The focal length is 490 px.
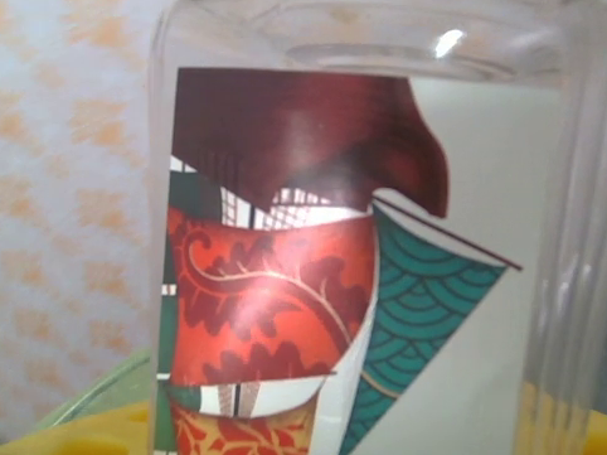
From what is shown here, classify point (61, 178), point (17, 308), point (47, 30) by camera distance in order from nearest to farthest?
point (47, 30) → point (61, 178) → point (17, 308)

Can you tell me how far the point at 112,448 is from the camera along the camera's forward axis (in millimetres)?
73

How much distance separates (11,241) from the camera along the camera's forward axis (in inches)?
21.36

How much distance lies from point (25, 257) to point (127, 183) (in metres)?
0.17

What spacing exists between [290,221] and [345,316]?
0.041ft

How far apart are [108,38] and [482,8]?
28.7cm

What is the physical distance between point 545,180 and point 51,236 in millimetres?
558

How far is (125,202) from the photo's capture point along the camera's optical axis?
491mm

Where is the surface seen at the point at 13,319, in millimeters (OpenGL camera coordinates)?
(-351, -111, -618)

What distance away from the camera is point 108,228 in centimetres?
51.3

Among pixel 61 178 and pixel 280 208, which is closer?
pixel 280 208

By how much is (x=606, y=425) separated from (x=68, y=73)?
17.92 inches

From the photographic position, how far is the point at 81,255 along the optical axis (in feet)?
1.77

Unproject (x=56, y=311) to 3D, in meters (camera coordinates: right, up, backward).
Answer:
(-0.291, -0.100, -0.599)

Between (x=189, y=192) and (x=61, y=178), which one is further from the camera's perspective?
(x=61, y=178)

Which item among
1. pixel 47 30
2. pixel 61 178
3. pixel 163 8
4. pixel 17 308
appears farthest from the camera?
pixel 17 308

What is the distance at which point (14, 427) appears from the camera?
765mm

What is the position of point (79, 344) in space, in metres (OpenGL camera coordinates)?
(-0.276, -0.145, -0.627)

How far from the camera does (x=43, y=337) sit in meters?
0.63

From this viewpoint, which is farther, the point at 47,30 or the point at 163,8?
the point at 47,30

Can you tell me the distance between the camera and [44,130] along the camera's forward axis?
45.7 cm

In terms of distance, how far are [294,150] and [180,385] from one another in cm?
3.0

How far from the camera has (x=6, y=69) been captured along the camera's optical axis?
0.43 m
